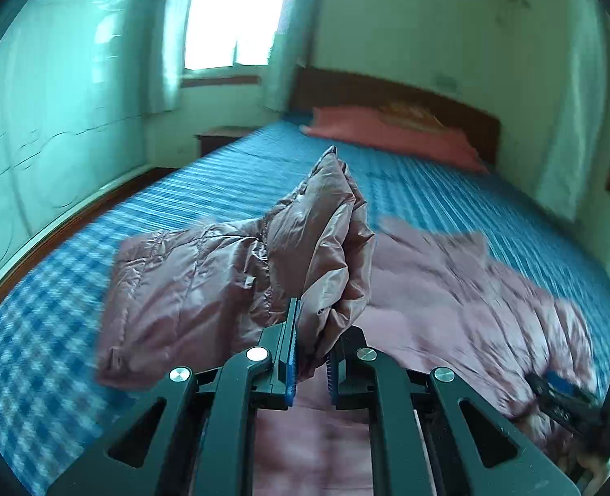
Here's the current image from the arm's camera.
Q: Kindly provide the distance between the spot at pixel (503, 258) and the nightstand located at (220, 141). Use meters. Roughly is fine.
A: 1.65 meters.
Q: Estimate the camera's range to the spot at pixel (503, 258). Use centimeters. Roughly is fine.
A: 39 centimeters.
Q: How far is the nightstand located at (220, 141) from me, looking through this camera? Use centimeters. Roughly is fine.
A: 151 centimeters.
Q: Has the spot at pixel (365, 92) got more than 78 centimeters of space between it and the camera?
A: Yep.
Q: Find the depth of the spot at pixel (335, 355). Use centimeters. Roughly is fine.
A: 8 centimeters.
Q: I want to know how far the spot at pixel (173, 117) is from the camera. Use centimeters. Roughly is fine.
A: 179 centimeters.
